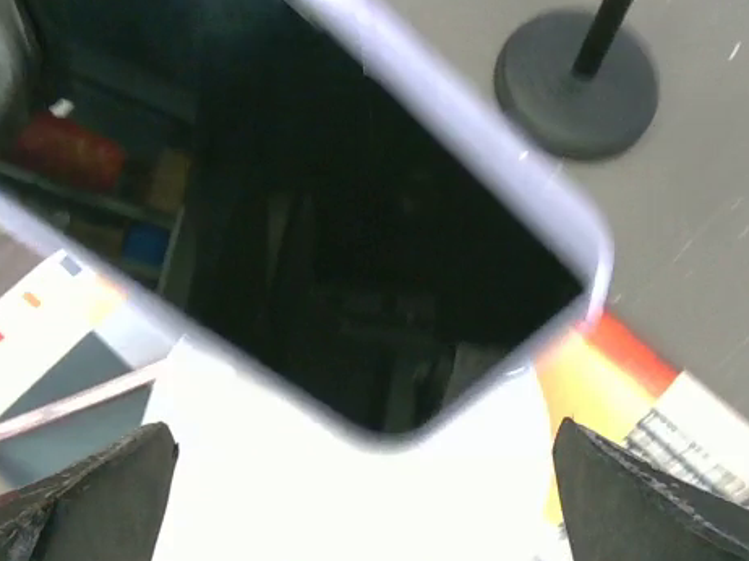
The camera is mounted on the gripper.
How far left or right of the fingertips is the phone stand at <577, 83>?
Just about 13.5 centimeters to the right.

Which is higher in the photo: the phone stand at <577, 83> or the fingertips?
The phone stand at <577, 83> is higher in the photo.

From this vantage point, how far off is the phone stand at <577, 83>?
That's 41.6 centimeters.

